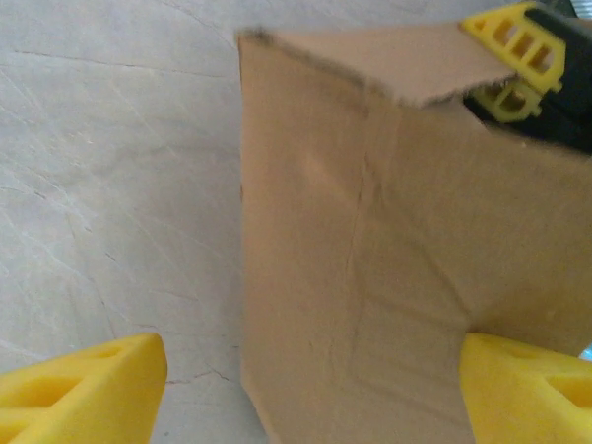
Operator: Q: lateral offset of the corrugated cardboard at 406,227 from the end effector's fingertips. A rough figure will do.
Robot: 2 centimetres to the right
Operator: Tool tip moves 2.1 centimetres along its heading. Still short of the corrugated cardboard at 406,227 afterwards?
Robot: No
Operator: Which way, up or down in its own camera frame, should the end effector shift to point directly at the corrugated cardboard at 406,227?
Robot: Up
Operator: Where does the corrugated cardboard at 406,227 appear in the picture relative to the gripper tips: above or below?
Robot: Above
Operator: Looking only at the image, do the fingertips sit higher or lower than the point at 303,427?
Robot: Higher
